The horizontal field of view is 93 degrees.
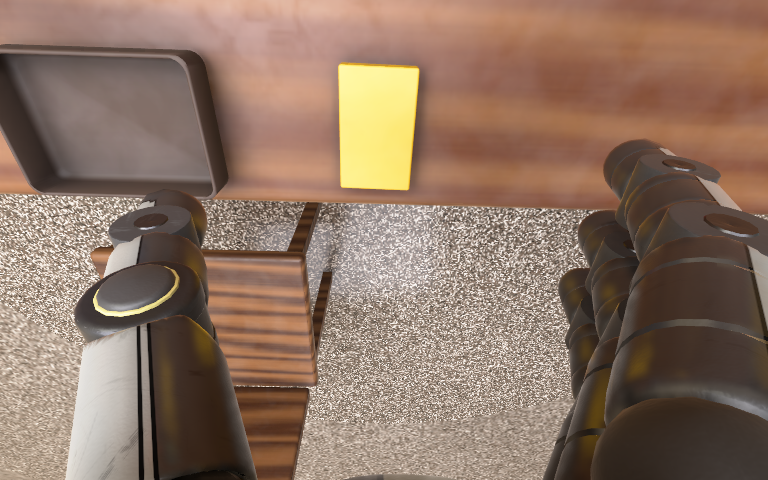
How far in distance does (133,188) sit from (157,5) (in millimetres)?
131

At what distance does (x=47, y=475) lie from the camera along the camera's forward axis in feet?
6.949

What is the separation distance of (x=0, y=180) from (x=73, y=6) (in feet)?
0.549

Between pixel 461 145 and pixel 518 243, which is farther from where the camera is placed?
pixel 518 243

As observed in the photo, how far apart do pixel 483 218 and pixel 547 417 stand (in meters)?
1.207

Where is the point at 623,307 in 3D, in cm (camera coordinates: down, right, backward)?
(1.9, 6.6, -10.2)

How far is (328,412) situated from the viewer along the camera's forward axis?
5.860 feet

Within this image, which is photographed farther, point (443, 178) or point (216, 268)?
point (216, 268)

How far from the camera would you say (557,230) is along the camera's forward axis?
1235 millimetres

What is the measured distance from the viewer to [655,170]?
0.110 metres

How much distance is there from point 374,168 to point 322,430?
6.263 feet

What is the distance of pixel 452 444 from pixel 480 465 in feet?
0.904

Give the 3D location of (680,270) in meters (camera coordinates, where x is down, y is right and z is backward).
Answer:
(0.006, 0.055, -0.068)

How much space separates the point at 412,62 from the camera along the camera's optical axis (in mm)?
256

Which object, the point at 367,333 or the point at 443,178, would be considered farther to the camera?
the point at 367,333

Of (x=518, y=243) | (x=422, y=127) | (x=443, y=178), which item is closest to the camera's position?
(x=422, y=127)

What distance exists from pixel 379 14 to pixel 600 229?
19.4 cm

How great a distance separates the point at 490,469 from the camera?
2070mm

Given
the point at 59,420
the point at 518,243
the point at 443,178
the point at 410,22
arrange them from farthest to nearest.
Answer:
the point at 59,420 > the point at 518,243 > the point at 443,178 > the point at 410,22

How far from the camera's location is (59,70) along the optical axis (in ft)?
0.843

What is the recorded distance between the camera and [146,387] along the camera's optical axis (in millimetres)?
72

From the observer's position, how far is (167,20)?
0.799ft

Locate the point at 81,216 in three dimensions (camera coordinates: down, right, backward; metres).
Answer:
(-0.077, -0.995, -1.211)
